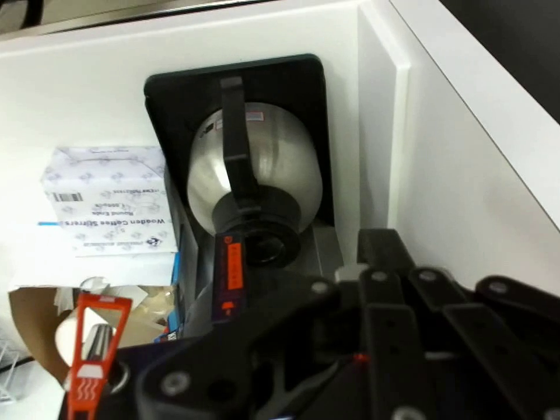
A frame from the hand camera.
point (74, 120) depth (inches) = 21.8
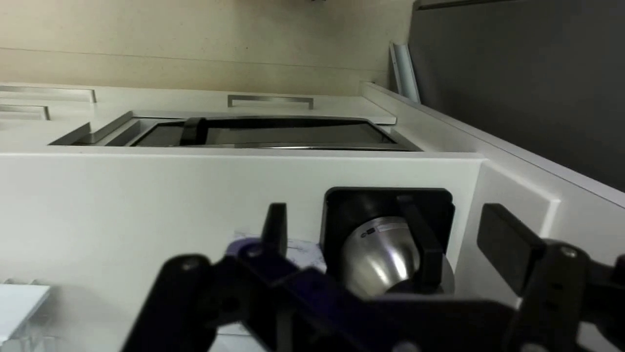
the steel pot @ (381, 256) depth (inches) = 20.7
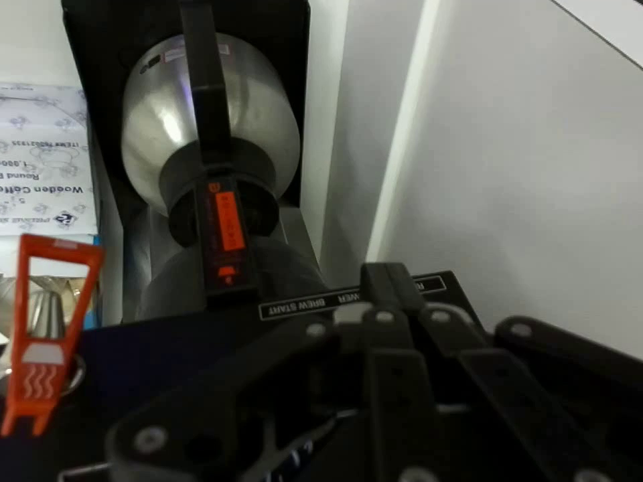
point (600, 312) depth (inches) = 10.0
